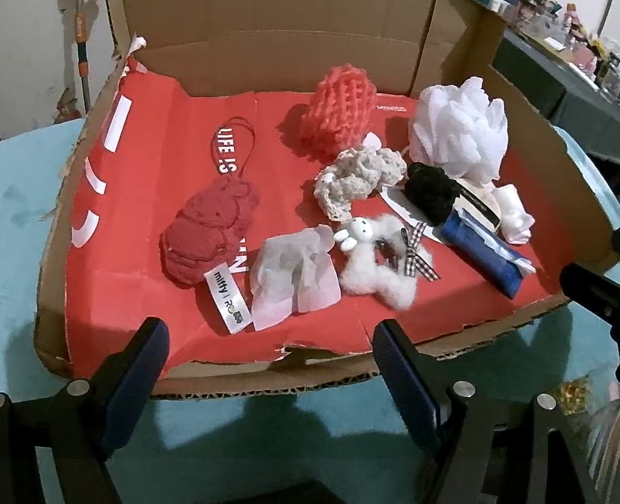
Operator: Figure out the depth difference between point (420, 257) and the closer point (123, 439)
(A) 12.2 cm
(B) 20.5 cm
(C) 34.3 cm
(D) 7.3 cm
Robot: (A)
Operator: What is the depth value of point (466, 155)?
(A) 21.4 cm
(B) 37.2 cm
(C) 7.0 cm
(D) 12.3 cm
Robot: (A)
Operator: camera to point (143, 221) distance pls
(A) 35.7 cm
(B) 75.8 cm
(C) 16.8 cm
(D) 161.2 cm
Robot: (C)
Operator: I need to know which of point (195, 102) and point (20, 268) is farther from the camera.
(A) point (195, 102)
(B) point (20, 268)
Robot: (A)
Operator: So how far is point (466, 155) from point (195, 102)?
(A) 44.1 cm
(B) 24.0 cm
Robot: (B)
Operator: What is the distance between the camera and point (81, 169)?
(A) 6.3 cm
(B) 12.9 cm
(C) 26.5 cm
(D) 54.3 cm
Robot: (B)
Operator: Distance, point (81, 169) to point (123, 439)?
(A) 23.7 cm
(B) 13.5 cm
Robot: (B)
